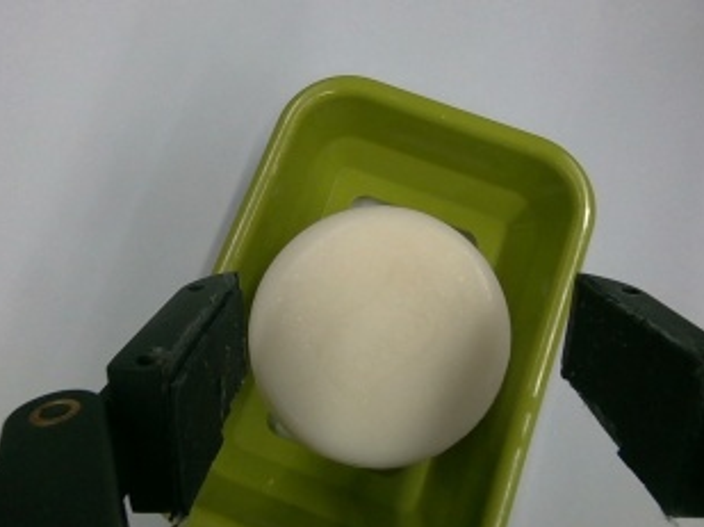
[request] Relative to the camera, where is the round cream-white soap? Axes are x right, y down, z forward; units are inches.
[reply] (0.2, 0.6, 4.7)
